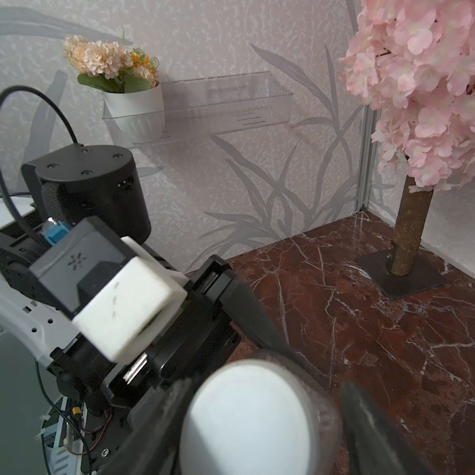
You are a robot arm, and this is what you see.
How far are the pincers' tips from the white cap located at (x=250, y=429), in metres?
0.024 m
